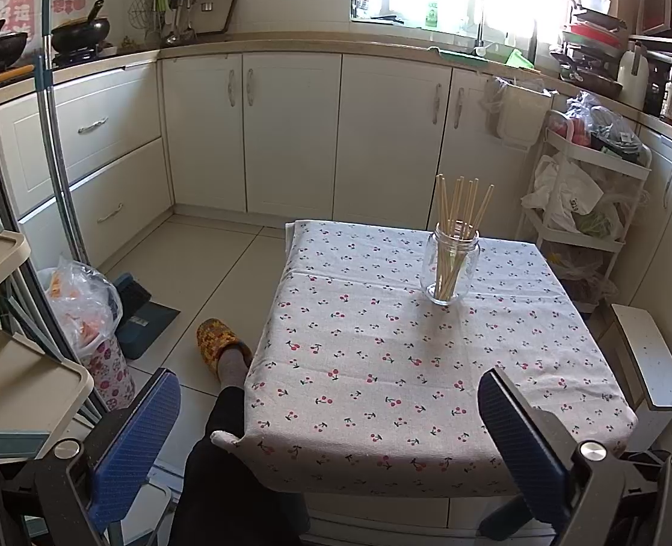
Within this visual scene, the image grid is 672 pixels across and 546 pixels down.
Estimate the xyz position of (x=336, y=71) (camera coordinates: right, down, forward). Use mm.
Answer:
(5, -688, 1141)

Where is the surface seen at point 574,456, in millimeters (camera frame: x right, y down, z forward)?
(55, 42, 64)

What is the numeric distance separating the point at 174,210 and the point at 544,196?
5.031 ft

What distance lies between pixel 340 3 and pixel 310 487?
1.83 m

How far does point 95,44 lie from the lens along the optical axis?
1.01m

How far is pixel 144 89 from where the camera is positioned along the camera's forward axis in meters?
1.17

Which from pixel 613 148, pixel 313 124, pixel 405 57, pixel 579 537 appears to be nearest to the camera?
pixel 579 537

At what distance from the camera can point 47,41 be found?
48.8cm

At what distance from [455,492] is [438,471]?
0.187 ft

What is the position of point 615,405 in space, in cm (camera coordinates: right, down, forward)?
(39.6, 18.8, 38.9)

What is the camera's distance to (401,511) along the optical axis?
0.67 m

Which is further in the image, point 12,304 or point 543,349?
point 543,349

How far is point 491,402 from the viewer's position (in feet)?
0.33

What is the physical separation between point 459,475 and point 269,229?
4.443ft

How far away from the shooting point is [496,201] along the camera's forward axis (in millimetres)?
1272

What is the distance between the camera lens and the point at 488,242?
74.3 cm

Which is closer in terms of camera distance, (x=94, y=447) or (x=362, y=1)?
(x=94, y=447)

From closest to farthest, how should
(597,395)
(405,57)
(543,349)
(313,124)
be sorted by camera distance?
1. (597,395)
2. (543,349)
3. (405,57)
4. (313,124)

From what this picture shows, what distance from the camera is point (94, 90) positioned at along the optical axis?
913 mm

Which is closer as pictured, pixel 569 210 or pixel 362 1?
pixel 569 210

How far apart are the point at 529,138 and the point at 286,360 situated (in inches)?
40.65

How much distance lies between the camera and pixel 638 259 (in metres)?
0.96

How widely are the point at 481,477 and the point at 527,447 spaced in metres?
0.35
